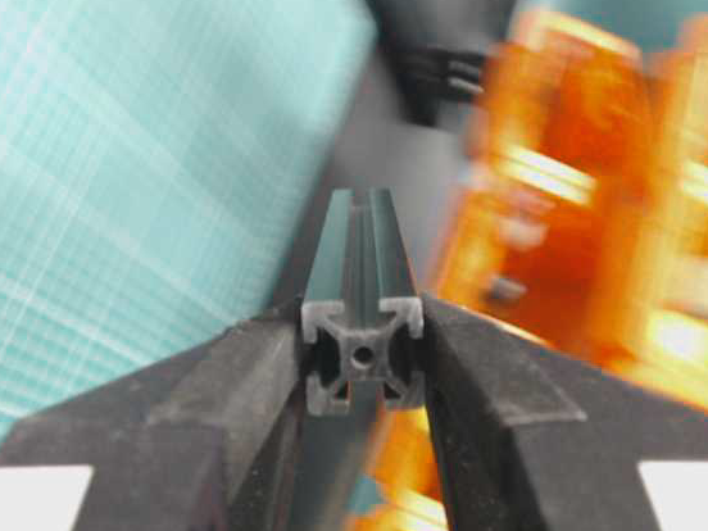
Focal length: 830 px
Point (x=607, y=391) sits 3.8 in from the camera.
Along the camera's viewing axis, point (x=191, y=164) is 17.8 in out.
From where the picture was taken, point (x=112, y=19) is about 14.9 in away.
The picture puts point (x=354, y=113) at a depth of 24.4 in.
The range from the camera to point (x=285, y=96) is 20.7 in.
Measured from the camera, point (x=346, y=375) is 5.6 in away.
The straight-line distance between point (x=346, y=375) and point (x=22, y=123) is 10.1 in.
In the real scene, point (x=285, y=96) and point (x=112, y=19) are separated by 6.4 in, point to point.
